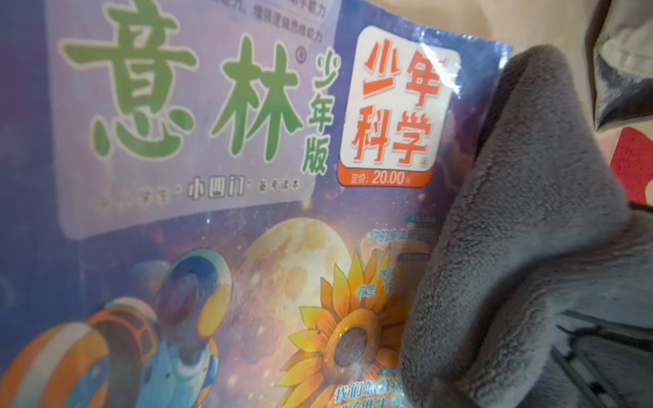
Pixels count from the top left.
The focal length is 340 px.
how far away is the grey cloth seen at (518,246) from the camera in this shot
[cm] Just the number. 13.3
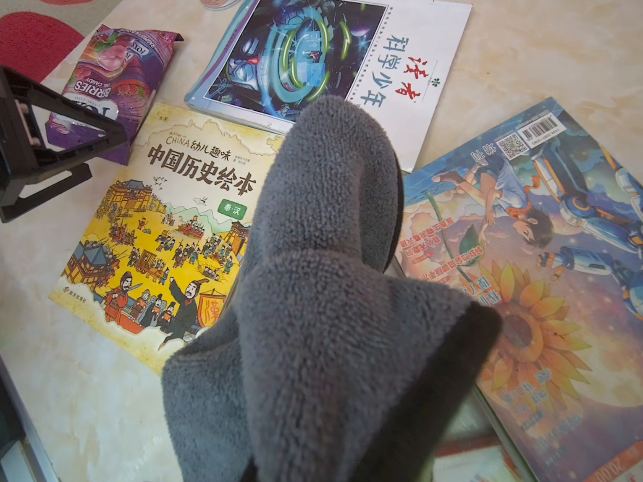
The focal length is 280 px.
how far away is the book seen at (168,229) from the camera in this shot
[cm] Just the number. 27.6
